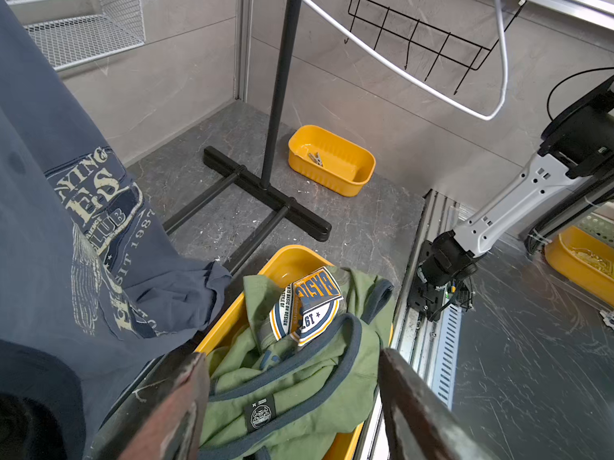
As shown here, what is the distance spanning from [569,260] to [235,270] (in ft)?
2.810

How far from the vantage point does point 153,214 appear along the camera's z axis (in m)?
0.428

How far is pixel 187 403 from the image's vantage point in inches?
2.99

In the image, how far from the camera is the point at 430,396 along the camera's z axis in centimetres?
7.3

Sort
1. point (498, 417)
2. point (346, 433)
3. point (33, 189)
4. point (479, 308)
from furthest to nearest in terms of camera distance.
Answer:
point (479, 308)
point (498, 417)
point (346, 433)
point (33, 189)

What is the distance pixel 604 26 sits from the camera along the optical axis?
1.676 feet

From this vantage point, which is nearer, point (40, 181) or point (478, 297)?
point (40, 181)

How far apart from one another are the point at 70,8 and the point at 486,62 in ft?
2.757

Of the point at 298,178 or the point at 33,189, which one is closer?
the point at 33,189

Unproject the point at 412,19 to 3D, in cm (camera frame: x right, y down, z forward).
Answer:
(25.1, -47.3, 63.7)

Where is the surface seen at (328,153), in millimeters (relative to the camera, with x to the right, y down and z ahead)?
(66, -230, 853)

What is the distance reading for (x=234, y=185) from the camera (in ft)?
2.257

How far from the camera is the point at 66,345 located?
6.22 inches

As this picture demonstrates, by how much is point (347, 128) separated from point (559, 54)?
50.3 centimetres

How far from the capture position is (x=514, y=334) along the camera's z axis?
641 mm

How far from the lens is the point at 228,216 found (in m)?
0.628

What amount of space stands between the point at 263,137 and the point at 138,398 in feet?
2.236
